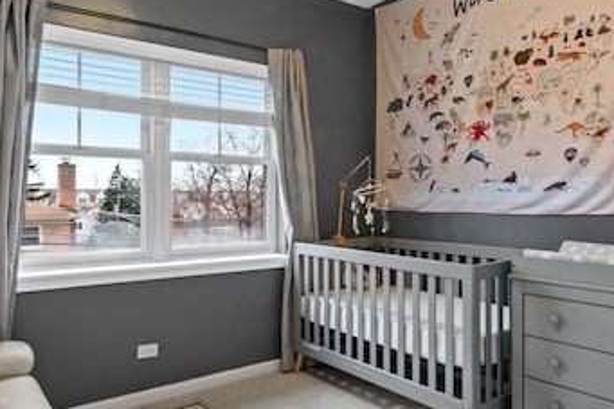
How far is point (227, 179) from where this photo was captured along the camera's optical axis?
324 centimetres

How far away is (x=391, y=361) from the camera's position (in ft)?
8.57

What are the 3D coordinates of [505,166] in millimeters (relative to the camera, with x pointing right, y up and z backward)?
(1094, 214, -2838)

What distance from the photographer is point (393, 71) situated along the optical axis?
3486 millimetres

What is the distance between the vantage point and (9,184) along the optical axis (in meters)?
2.25

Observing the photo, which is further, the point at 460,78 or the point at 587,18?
the point at 460,78

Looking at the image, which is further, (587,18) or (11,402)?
(587,18)

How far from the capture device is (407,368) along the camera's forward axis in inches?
101

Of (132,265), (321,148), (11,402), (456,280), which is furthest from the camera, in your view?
(321,148)

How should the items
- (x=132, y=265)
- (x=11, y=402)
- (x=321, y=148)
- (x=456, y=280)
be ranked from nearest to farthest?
(x=11, y=402) → (x=456, y=280) → (x=132, y=265) → (x=321, y=148)

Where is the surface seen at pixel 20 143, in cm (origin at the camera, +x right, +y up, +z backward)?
(-130, 28, -228)

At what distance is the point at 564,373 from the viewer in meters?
2.10

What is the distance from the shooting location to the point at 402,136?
344 centimetres

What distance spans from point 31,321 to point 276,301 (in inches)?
54.9

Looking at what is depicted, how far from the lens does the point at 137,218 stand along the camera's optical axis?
289cm

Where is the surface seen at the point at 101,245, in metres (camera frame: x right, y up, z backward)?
(-1.13, -0.22, -2.78)

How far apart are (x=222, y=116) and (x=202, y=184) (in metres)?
0.44

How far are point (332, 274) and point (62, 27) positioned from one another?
1.97m

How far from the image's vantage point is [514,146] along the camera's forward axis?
2792mm

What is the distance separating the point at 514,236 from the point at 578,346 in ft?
2.90

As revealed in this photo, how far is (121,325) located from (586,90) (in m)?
2.61

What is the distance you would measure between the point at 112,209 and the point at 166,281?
497 mm

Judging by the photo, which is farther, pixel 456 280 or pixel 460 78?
pixel 460 78
